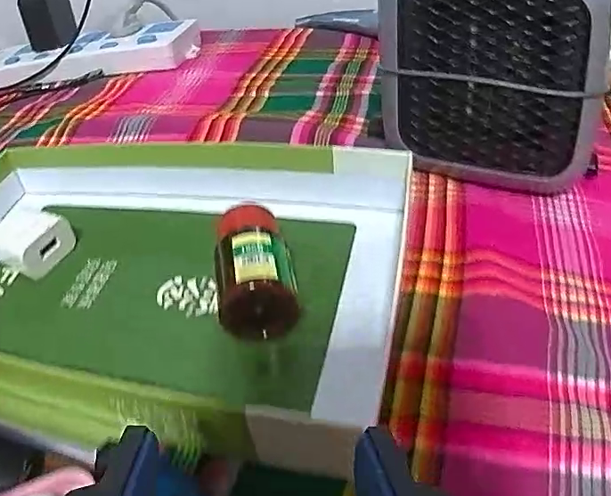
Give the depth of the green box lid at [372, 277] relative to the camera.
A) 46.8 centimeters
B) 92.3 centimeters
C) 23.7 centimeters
C
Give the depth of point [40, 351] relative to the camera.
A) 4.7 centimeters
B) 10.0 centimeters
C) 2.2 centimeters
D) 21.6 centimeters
D
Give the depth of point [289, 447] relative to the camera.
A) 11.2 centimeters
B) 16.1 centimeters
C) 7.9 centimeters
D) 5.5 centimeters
B
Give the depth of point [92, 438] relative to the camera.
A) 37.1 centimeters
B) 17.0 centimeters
B
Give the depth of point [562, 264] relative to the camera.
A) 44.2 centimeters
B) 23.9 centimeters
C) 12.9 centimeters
B
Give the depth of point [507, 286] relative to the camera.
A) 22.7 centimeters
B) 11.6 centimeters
A
